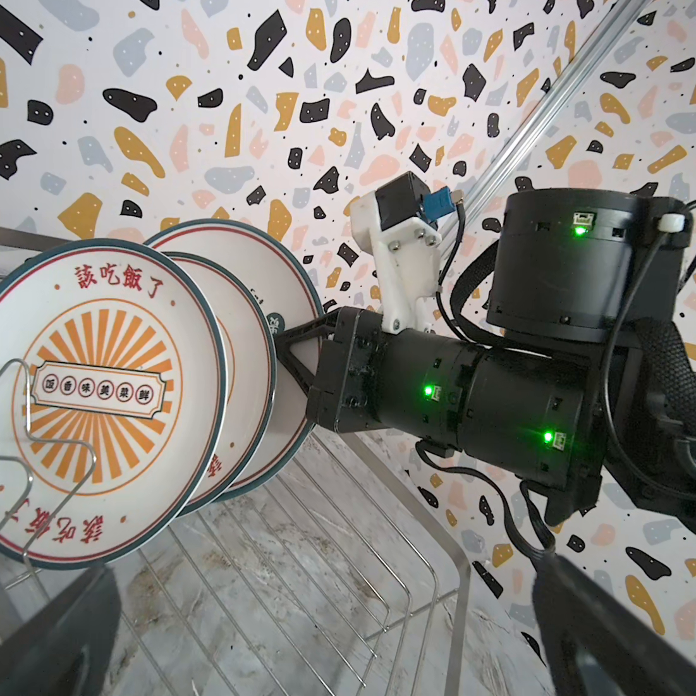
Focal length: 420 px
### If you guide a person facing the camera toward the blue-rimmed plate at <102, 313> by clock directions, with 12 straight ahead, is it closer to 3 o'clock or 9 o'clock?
3 o'clock

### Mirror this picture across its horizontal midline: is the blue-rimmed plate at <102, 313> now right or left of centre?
left

